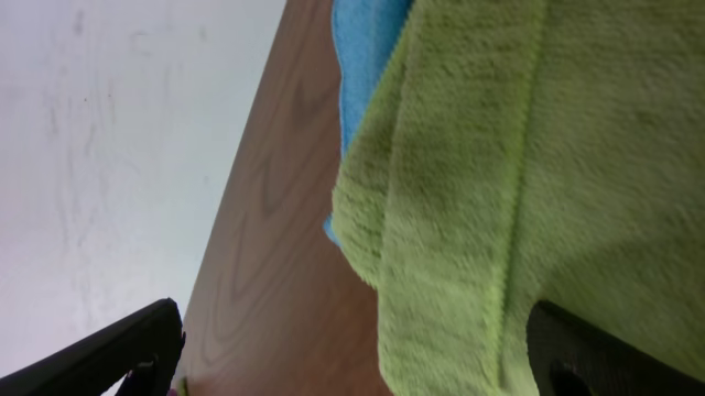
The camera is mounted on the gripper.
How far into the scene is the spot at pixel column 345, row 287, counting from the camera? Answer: 20.7 cm
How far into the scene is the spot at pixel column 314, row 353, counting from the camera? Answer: 23.8 cm
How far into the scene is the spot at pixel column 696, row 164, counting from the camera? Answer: 7.3 cm
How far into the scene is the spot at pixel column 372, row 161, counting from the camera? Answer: 13.0 cm
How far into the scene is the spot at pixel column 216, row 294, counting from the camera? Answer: 43.9 cm
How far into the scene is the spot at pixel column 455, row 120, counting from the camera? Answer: 10.6 cm
